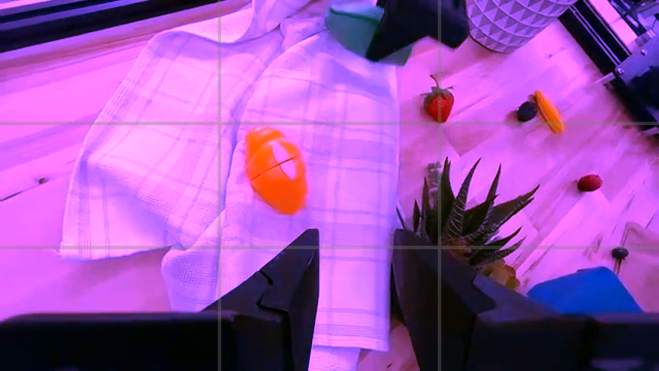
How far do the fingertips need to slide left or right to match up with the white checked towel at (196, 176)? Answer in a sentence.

The side offset from the fingertips to the white checked towel at (196, 176) works out to 0.115 m to the left.

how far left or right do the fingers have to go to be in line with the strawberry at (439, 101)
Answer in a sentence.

The arm's lateral step to align the jaws with the strawberry at (439, 101) is 0.109 m to the right.

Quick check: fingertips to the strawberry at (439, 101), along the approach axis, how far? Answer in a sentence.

The approach depth from the fingertips to the strawberry at (439, 101) is about 0.286 m.

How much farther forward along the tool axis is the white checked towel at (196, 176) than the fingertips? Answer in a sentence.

Moving straight along its axis, the tool tip reaches the level of the white checked towel at (196, 176) after 0.147 m.

